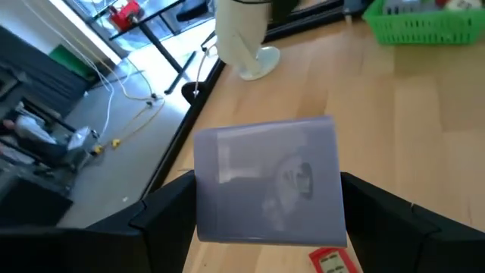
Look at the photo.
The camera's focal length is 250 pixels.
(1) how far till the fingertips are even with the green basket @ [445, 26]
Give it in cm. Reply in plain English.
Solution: Around 26.1 centimetres to go.
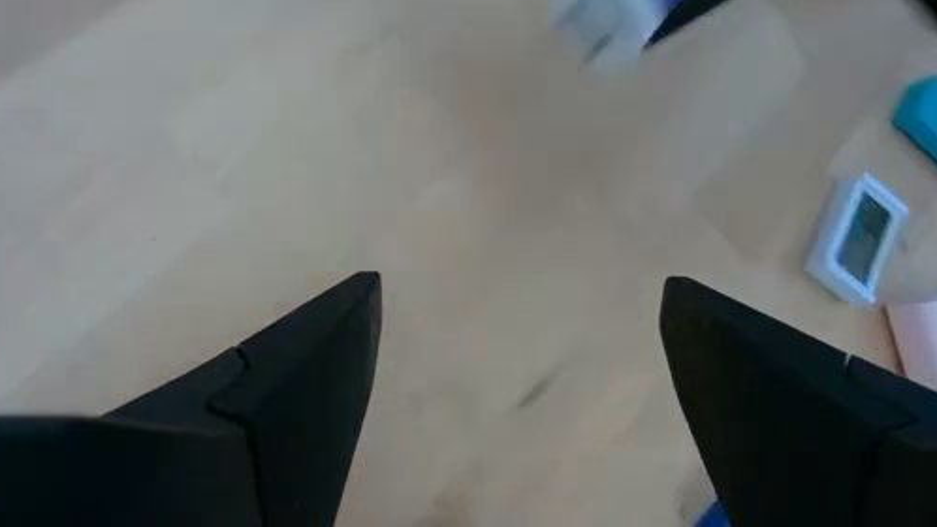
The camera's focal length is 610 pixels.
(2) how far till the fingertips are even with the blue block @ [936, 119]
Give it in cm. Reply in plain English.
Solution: Around 24.6 centimetres to go.
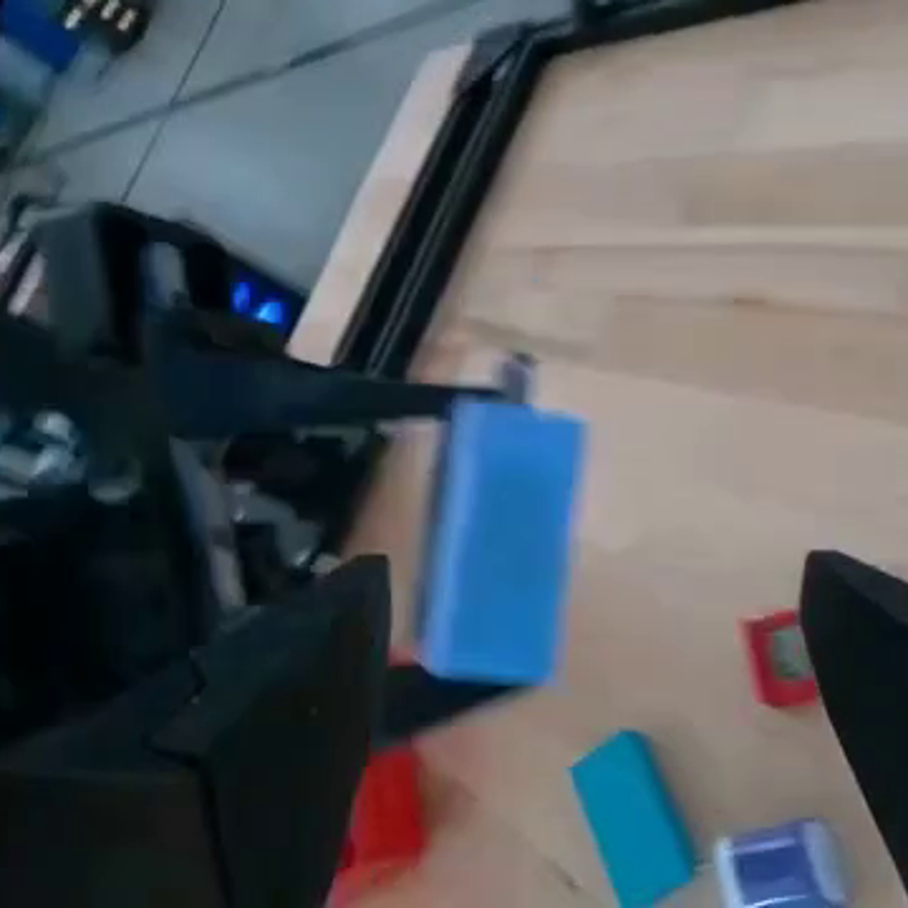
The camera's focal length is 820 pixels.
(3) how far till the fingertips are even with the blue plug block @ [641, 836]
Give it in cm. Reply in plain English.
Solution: Around 16.5 centimetres to go.
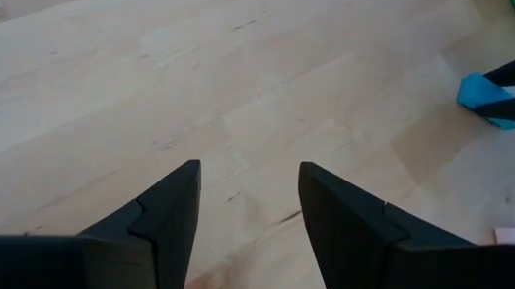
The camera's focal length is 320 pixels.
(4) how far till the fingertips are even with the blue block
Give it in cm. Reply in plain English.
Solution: Around 22.2 centimetres to go.
